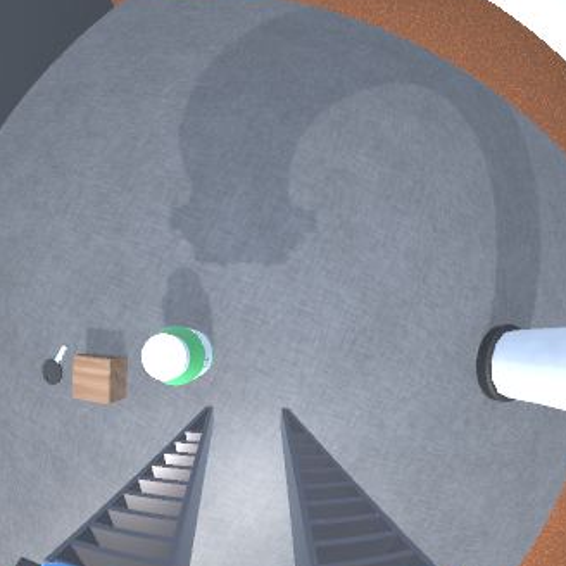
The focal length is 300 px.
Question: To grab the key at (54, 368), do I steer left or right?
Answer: left

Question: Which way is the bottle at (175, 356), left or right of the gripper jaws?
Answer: left

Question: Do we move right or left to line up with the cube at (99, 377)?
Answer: left

